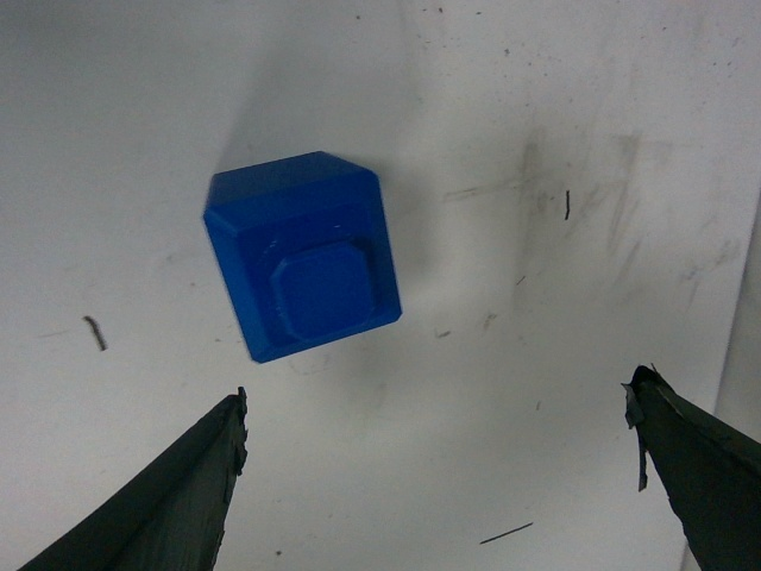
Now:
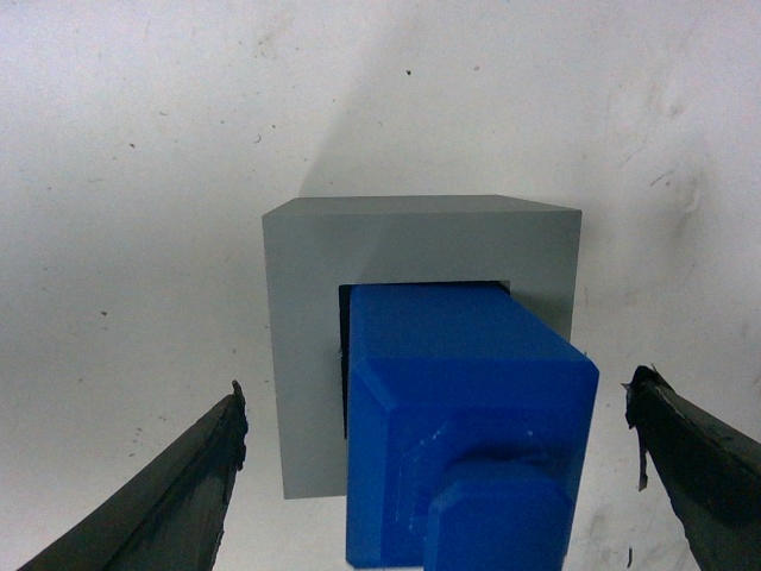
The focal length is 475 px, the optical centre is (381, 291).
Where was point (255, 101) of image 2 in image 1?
out of view
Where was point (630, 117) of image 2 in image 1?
out of view
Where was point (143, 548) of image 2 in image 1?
on the gripper
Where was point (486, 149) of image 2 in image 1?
out of view
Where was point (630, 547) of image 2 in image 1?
[563, 188]
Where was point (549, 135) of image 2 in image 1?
out of view
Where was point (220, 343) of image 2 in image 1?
out of view
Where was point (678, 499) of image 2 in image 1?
on the gripper
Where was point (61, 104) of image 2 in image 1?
out of view
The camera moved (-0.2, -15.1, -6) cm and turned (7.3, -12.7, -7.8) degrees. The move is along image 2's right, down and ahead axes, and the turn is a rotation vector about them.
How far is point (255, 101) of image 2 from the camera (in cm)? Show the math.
In image 1: out of view, so can't triangulate
Depth by eye ≈ 18.7 cm
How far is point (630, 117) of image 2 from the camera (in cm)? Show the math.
In image 1: out of view, so can't triangulate
Depth by eye ≈ 20.3 cm
